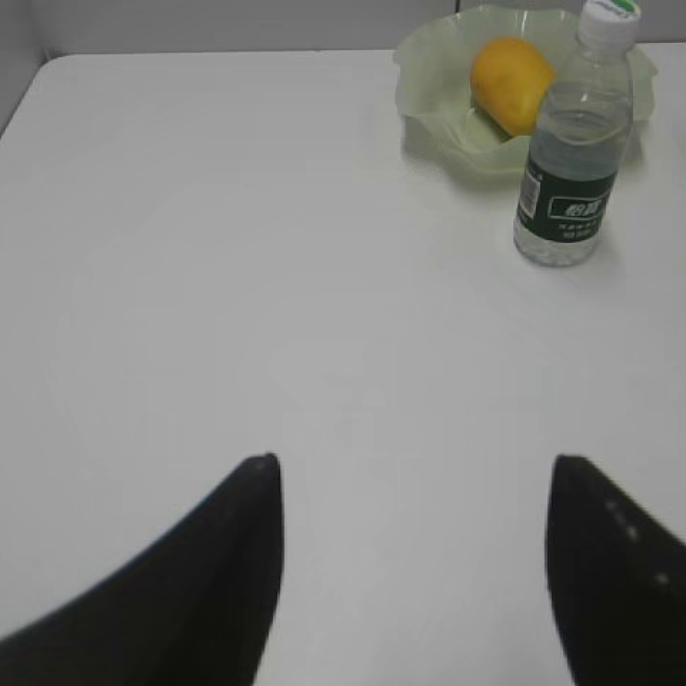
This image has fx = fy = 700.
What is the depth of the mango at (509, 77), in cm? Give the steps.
Physical size ≈ 7.5 cm
Edge pixels: (492, 123), (524, 40)
Size in pixels = sqrt((524 - 492)^2 + (123 - 40)^2) = 89 px
Distance = focal length * physical size / size in pixels = 700 * 7.5 / 89 = 59.0 cm
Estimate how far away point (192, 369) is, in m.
0.422
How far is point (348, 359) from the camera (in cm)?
42.8
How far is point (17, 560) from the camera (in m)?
0.344
